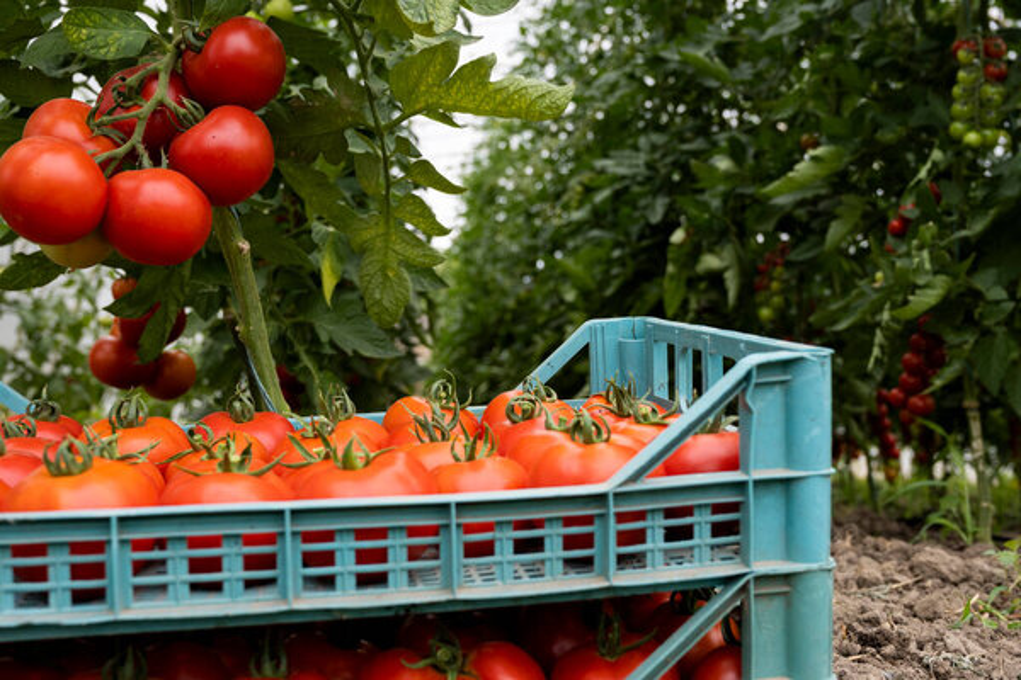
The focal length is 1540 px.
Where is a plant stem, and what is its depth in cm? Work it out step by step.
Position in the image: (249, 303)
Edge pixels: (222, 208), (279, 412)
Span in the image = √((279 - 222)² + (412 - 208)²) = 212 px
True span ≈ 16.9 cm
Depth = focal length · true span / span in the image = 1540 · 16.9 / 212 = 122.8 cm
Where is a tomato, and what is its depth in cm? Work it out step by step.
Position in the image: (365, 487)
Edge pixels: (302, 536), (431, 478)
Span in the image = √((431 - 302)² + (536 - 478)²) = 141 px
True span ≈ 8.9 cm
Depth = focal length · true span / span in the image = 1540 · 8.9 / 141 = 97.2 cm
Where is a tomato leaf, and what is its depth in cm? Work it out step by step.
Position in the image: (809, 172)
Edge pixels: (764, 196), (846, 152)
Span in the image = √((846 - 764)² + (196 - 152)²) = 93 px
True span ≈ 10.4 cm
Depth = focal length · true span / span in the image = 1540 · 10.4 / 93 = 172.2 cm
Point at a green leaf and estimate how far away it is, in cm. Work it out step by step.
Position in the image: (501, 94)
Edge pixels: (439, 89), (569, 101)
Span in the image = √((569 - 439)² + (101 - 89)²) = 131 px
True span ≈ 8.9 cm
Depth = focal length · true span / span in the image = 1540 · 8.9 / 131 = 104.6 cm
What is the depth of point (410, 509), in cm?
92.2
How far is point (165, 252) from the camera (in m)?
1.018
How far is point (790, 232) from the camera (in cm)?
206.2
